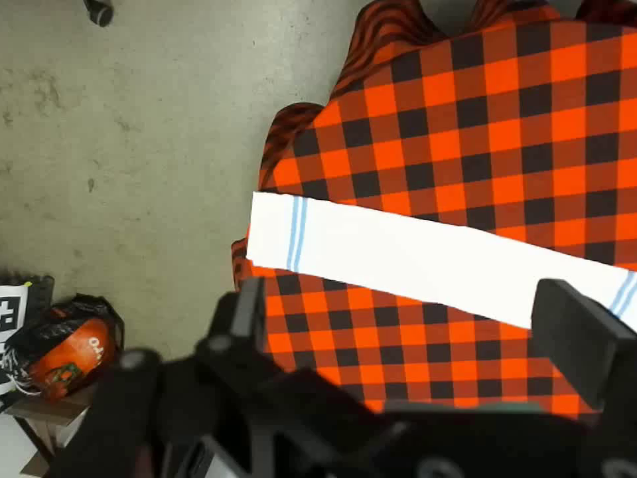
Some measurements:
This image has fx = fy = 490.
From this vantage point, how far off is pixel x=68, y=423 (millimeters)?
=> ~1831 mm.
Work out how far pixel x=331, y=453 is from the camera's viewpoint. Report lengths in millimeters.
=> ~80 mm.
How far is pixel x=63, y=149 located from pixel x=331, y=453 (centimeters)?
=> ~199.3 cm.
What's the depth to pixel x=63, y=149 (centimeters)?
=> ~179.2 cm.
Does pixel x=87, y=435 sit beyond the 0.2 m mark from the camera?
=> No.
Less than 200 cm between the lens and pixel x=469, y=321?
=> Yes.
